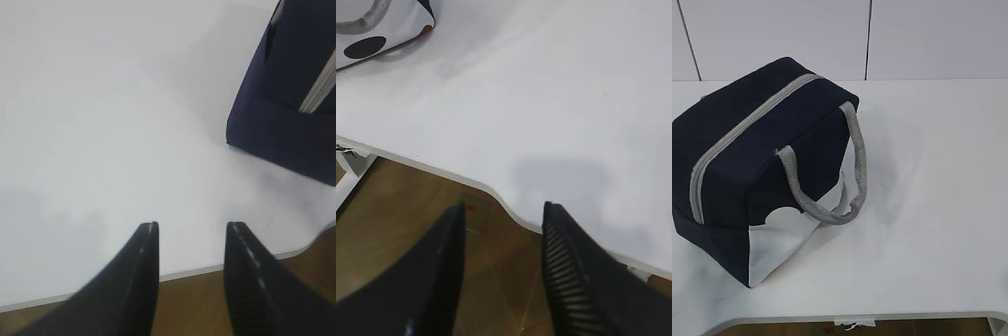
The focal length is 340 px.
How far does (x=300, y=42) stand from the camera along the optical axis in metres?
0.253

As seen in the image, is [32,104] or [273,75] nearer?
[273,75]

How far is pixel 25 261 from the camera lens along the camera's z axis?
0.336 m

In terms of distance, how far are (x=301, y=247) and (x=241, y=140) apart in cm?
12.5

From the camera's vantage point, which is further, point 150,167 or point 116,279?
point 150,167

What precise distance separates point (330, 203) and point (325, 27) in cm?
18.7

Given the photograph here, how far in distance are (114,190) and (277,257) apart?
180 mm

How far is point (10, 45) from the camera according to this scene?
548 millimetres

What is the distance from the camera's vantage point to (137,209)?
36.2 centimetres

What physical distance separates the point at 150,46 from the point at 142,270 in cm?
49.0

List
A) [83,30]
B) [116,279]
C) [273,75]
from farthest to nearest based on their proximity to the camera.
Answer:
[83,30]
[273,75]
[116,279]

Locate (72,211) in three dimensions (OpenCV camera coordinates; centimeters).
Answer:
(-9.9, 4.5, 36.5)

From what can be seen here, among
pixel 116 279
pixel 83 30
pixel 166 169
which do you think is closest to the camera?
pixel 116 279

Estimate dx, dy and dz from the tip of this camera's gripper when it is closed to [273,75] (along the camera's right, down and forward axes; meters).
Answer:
(0.082, -0.111, 0.168)

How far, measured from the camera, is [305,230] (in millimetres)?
336

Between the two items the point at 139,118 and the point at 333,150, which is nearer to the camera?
the point at 333,150

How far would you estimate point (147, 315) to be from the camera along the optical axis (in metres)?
0.099

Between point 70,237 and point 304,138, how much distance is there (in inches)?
9.78

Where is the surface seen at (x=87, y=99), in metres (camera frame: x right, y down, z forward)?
(-0.108, -0.091, 0.465)

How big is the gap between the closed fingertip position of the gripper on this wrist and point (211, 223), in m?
0.230

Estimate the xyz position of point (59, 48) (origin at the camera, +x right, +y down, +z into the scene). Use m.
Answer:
(-0.166, -0.185, 0.538)

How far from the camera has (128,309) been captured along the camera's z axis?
0.232ft

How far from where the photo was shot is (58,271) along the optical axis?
329mm

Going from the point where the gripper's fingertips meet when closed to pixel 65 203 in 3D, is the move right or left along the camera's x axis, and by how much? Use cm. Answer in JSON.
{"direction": "left", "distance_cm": 11.6}

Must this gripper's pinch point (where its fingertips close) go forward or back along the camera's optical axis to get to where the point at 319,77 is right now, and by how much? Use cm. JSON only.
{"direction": "forward", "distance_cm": 14.7}

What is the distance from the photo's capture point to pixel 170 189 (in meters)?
0.374

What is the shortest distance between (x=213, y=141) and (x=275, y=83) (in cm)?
12.9
